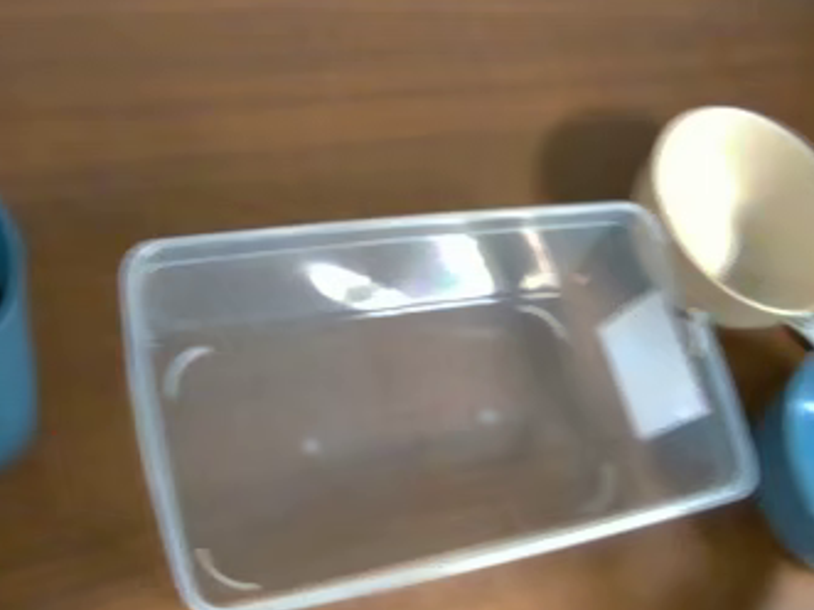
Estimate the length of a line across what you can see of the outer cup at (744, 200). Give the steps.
Actual size ≈ 16.7 cm
Endpoints: (702, 110), (800, 316)
Size in the image = √((800 - 702)² + (316 - 110)²) = 228 px
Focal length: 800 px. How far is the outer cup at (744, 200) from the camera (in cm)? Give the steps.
Depth = focal length × actual size / size in the image = 800 × 16.7 / 228 = 58.6 cm
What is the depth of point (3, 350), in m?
0.302
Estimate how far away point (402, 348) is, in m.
0.519
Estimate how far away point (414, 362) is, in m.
0.518
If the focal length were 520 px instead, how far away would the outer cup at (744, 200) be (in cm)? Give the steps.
Depth = focal length × actual size / size in the image = 520 × 16.7 / 228 = 38.1 cm
